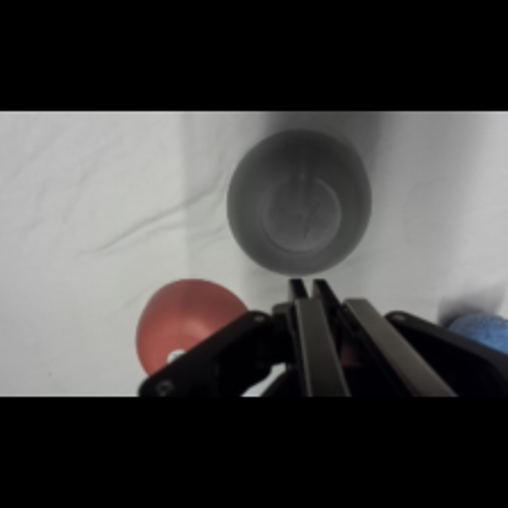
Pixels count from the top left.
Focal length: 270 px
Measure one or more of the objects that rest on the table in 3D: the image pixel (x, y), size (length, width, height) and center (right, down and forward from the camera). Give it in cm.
gray bowl: [300, 202], [15.4, 15.4, 6.5], [5.0, -5.6, 31.4] cm

